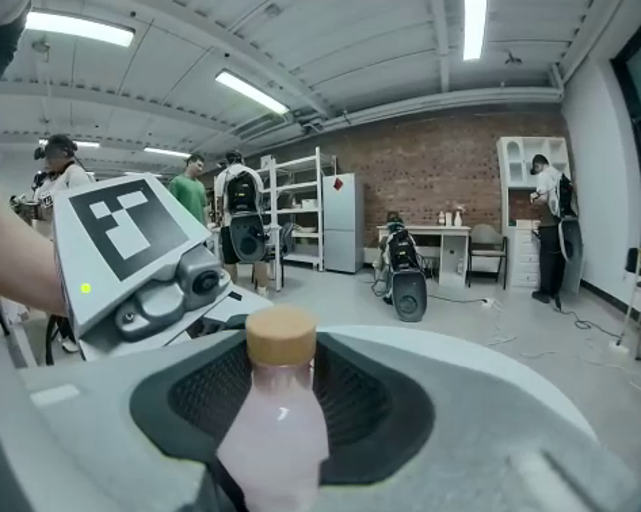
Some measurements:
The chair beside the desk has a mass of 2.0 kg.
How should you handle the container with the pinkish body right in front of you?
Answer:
Grip it gently around the body and keep it upright, in case the top is loose or it holds liquid.
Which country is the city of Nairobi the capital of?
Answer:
Nairobi is the capital of Kenya.
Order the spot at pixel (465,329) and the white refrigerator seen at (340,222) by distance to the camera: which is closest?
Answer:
The spot at pixel (465,329).
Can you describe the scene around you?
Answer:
I'm in a large indoor room with a pale ceiling, strip lights and a brick wall at the back. Several people are around the room, some wearing dark backpack-like gear, near shelves, a fridge, a desk and a white cabinet. Close to me there is a bottle-shaped object and a device with a black and white square marker.
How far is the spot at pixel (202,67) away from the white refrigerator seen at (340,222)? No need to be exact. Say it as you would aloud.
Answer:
Two hundred eighty-two centimetres.
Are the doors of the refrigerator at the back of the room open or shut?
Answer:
The refrigerator doors are shut.
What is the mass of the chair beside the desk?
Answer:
2.0 kg
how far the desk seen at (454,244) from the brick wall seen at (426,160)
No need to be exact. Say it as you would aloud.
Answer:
One hundred twenty-nine centimetres.
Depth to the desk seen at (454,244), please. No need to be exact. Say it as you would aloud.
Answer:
Two hundred fifty-eight centimetres.
